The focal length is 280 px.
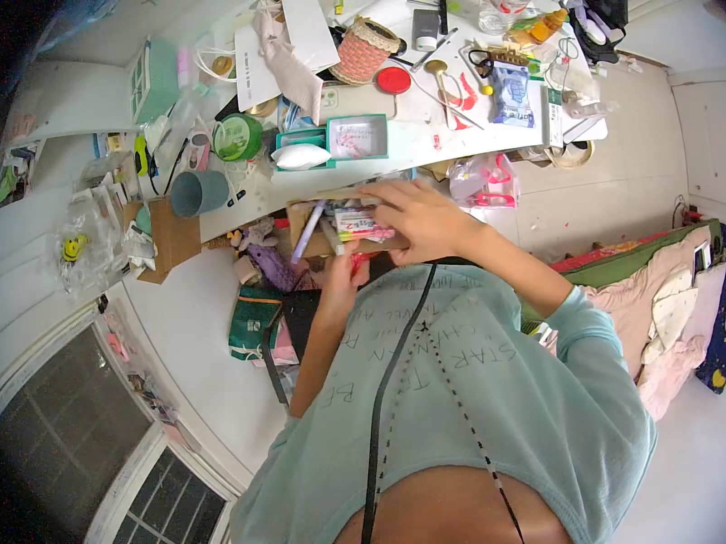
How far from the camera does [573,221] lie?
1032 mm

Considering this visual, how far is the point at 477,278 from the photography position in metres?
0.40

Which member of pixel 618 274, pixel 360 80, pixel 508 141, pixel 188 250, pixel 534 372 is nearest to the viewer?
pixel 534 372

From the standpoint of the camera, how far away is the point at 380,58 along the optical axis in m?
0.36

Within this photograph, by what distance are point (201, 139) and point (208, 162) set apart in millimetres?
61

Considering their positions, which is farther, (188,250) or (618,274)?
(618,274)

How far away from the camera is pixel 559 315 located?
26.6 cm

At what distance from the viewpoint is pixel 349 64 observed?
1.214ft

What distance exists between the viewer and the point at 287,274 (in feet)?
4.05

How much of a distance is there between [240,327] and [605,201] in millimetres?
1806

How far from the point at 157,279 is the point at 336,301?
16.68 inches

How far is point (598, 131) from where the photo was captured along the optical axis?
0.38 metres

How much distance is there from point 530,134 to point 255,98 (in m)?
0.53

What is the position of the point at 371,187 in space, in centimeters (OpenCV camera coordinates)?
(0.9, -10.3, 33.3)

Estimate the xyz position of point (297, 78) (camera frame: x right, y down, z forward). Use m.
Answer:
(-0.115, -0.316, 0.366)

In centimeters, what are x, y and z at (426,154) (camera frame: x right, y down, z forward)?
(11.4, -22.1, 48.1)

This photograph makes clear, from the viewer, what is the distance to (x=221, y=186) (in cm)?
54.4

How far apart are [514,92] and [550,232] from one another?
3.083 ft

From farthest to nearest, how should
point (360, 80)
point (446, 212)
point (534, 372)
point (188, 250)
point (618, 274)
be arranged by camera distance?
point (618, 274)
point (188, 250)
point (360, 80)
point (446, 212)
point (534, 372)

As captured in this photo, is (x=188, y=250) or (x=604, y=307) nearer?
(x=188, y=250)

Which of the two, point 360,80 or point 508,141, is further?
point 508,141

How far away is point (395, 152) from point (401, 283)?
252 millimetres

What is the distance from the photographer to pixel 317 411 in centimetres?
24.3
